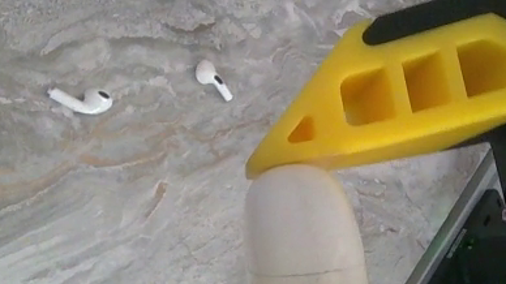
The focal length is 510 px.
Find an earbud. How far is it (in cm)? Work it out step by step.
Location: (97, 100)
Endpoints: (55, 101), (111, 102)
Apparent size = √((111 − 55)² + (102 − 101)²) = 56 px
Actual size ≈ 2.9 cm
Depth = focal length × actual size / apparent size = 510 × 2.9 / 56 = 26.4 cm
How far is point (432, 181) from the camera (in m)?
0.50
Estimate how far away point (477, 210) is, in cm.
54.0
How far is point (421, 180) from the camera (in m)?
0.49
